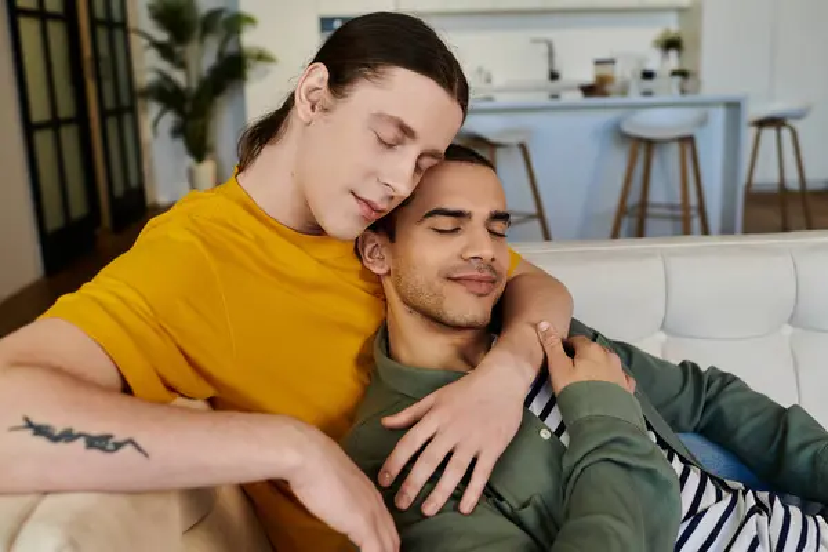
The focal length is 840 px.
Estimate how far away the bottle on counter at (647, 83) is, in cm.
509.8
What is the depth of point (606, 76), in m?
5.21
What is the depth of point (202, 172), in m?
6.80
